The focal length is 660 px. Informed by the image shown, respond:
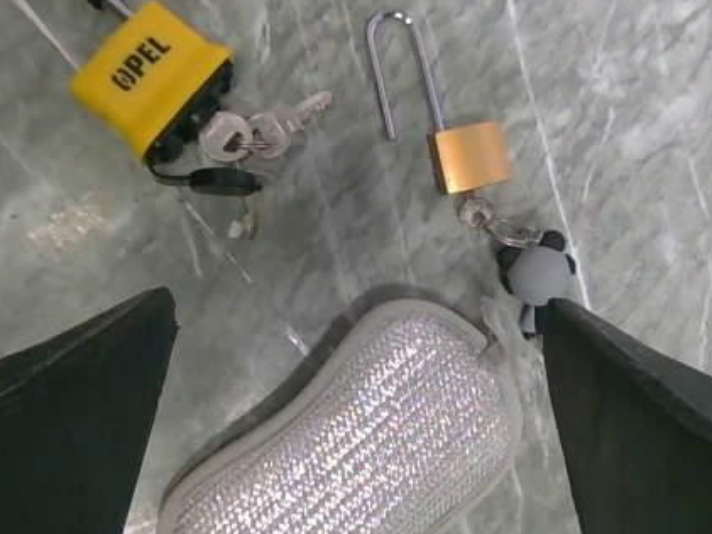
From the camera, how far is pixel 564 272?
0.897 ft

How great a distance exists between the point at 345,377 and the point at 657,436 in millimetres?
179

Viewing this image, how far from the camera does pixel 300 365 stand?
10.62 inches

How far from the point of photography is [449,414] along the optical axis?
27.0 centimetres

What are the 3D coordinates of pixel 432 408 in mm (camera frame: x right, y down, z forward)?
(31, 56, 268)

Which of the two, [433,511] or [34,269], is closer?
[34,269]

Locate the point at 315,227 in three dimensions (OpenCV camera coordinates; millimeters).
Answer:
(-16, -16, 267)

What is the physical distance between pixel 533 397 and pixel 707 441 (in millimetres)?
233

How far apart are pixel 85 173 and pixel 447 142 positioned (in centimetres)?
13.9

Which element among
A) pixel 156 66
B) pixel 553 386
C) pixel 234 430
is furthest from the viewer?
pixel 234 430

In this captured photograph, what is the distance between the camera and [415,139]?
27.4 centimetres

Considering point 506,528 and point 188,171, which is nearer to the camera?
point 188,171

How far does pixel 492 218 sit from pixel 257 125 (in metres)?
0.105

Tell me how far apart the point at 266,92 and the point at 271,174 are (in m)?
0.032

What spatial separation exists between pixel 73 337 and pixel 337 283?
6.33 inches

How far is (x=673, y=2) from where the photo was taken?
302mm

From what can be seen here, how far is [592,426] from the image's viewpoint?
0.370 ft

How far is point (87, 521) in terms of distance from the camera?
0.366ft

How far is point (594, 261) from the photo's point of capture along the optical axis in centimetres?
30.1

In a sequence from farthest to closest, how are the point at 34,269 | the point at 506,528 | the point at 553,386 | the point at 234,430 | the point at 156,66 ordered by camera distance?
the point at 506,528, the point at 234,430, the point at 34,269, the point at 156,66, the point at 553,386

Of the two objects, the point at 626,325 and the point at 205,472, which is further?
the point at 626,325

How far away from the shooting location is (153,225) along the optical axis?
0.824 feet

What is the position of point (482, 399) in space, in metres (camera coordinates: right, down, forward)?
(0.053, 0.055, 0.275)
